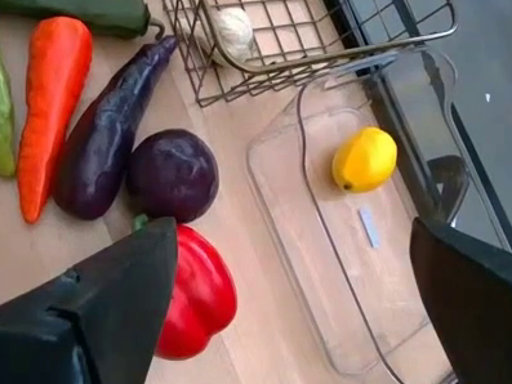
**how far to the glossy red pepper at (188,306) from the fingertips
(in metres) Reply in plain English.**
About 0.174 m straight-line.

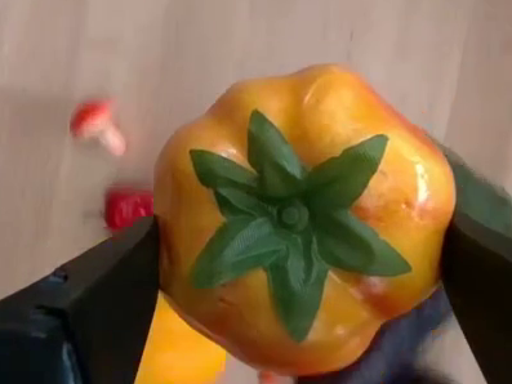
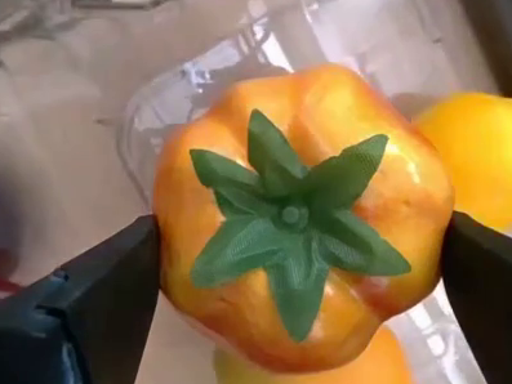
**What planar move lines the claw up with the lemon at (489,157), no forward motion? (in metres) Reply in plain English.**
0.070 m right and 0.008 m up, roughly.

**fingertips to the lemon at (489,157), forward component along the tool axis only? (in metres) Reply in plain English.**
Approx. 0.043 m.

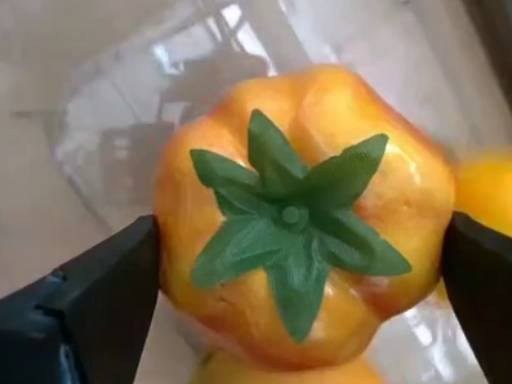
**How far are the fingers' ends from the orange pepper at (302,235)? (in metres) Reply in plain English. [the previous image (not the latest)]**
My estimate: 0.016 m.

